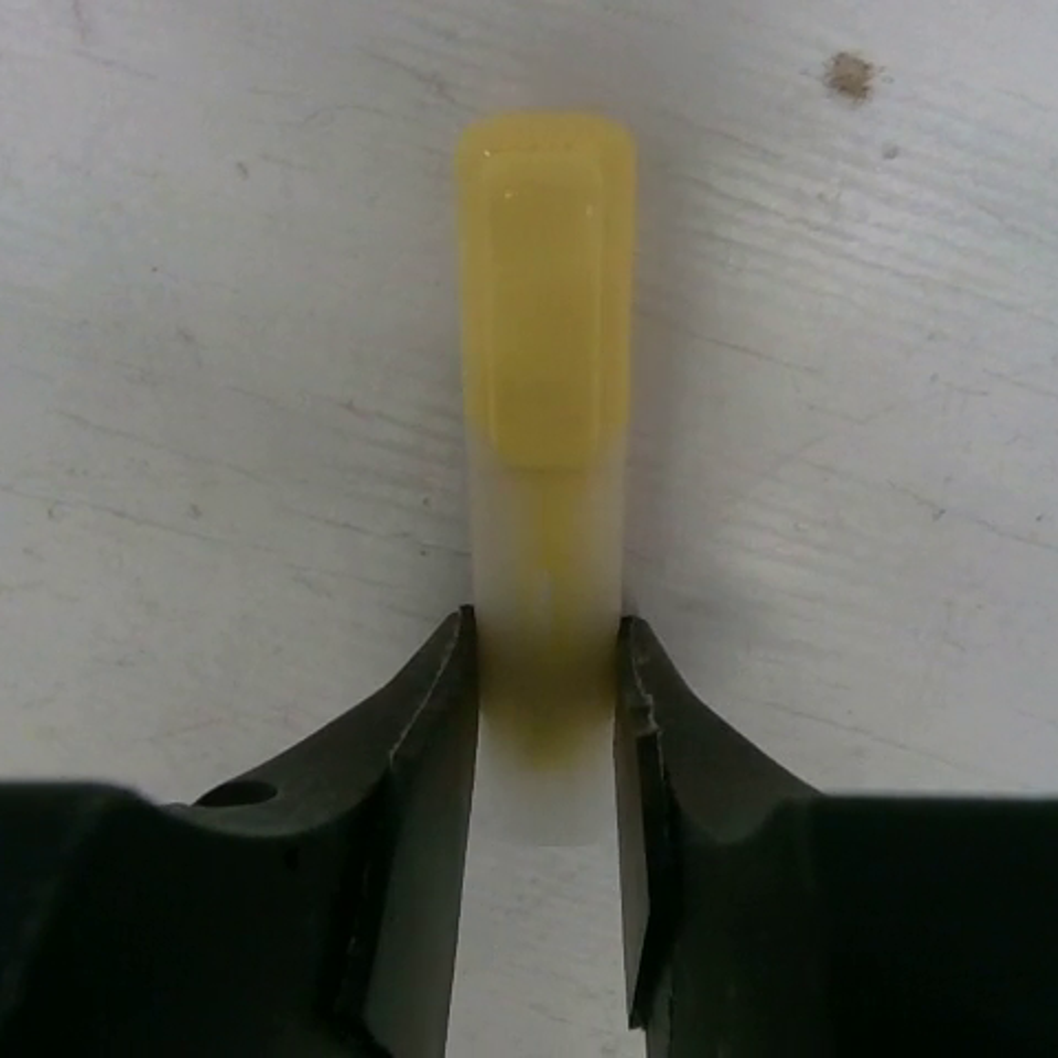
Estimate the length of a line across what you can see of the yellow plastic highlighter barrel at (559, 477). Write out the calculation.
Physical size ≈ 2.3 cm
Edge pixels: (470, 477), (622, 477)
Apparent size = 622 - 470 = 152 px
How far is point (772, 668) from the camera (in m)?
0.151
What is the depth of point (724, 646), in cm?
15.0
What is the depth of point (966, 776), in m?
0.159
